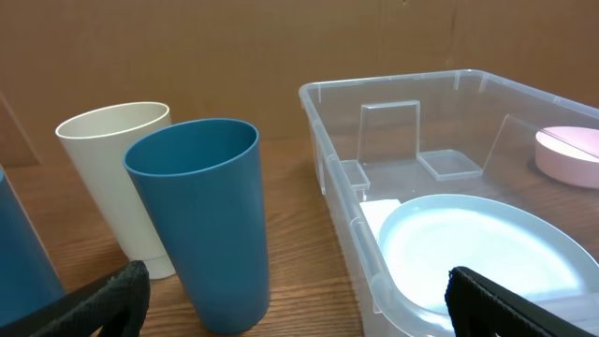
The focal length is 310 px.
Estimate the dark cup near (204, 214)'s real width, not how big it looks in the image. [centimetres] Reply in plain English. 7.4 centimetres, roughly.
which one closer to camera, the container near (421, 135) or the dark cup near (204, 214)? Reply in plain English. Looks like the dark cup.
